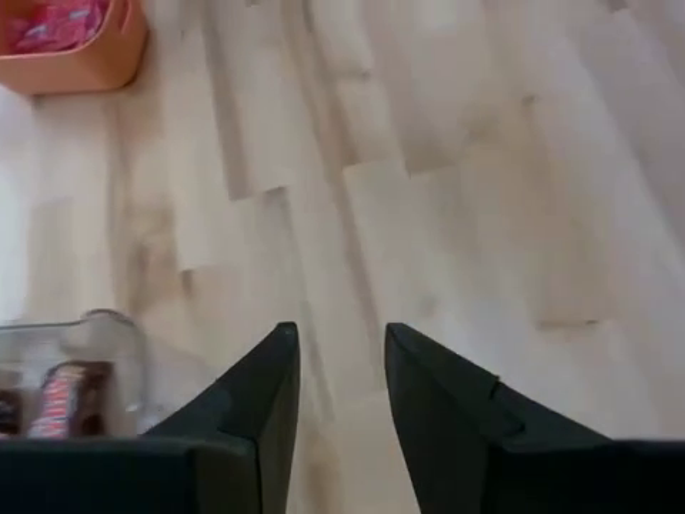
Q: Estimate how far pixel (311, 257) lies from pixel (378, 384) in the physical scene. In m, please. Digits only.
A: 0.094
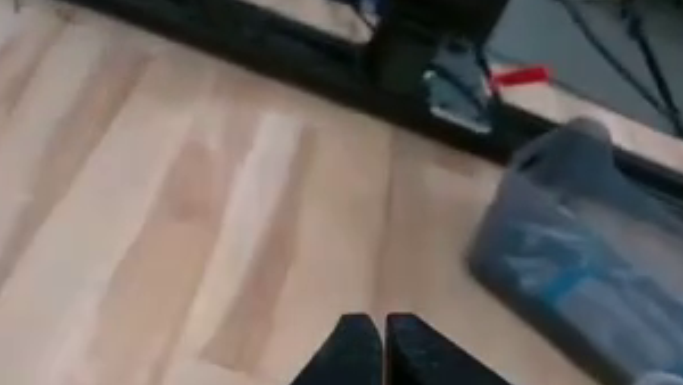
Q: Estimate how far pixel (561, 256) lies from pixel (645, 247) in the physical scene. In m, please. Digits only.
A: 0.109
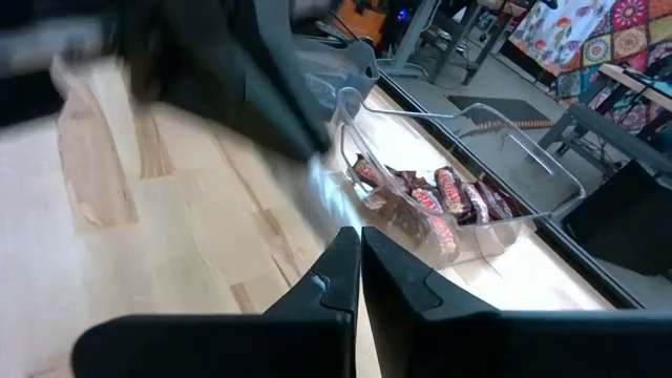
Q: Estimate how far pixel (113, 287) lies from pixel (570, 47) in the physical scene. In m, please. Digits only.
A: 4.886
